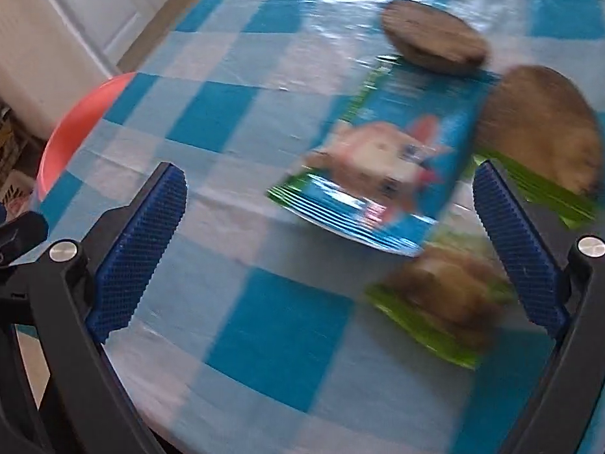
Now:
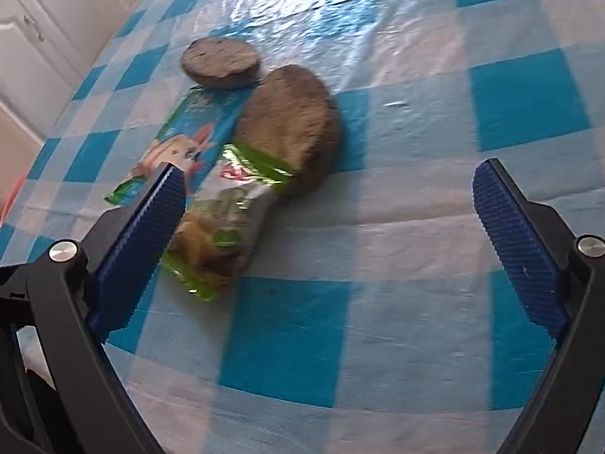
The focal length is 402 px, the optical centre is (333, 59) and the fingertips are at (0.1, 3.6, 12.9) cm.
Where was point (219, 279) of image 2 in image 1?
[480, 337]
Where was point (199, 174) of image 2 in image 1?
[435, 189]
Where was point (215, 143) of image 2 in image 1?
[450, 148]
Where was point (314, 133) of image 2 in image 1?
[593, 162]
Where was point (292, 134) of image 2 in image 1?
[561, 157]
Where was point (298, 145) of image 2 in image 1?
[572, 173]
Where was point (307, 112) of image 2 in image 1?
[576, 132]
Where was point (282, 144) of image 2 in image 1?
[551, 168]
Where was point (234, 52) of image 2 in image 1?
[455, 29]
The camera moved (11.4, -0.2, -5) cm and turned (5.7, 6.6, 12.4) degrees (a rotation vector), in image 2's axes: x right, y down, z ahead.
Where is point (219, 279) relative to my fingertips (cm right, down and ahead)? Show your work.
Same point in image 1: (480, 337)
Lens distortion: too large to triangulate
Estimated depth ≈ 15.9 cm
Right of the camera ≈ -5.2 cm
Down from the camera ≈ 10.1 cm
From the fingertips = (right, down, depth) − fingertips = (-5.2, 10.1, 15.9) − (0.1, 3.6, 12.9) = (-5.3, 6.5, 3.0) cm
If I closed now, would that point be between the fingertips? no
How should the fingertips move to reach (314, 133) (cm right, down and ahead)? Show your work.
Same point in image 1: (593, 162)
Lens distortion: too large to triangulate
Estimated depth ≈ 20.3 cm
Right of the camera = (x − centre x) × depth / focal length = (314 − 333) × 20.3 / 402 = -1.0 cm
Down from the camera = (y − centre y) × depth / focal length = (133 − 59) × 20.3 / 402 = 3.7 cm
From the fingertips = (right, down, depth) − fingertips = (-1.0, 3.7, 20.3) − (0.1, 3.6, 12.9) = (-1.1, 0.1, 7.4) cm
If I closed now, would that point be between the fingertips? no
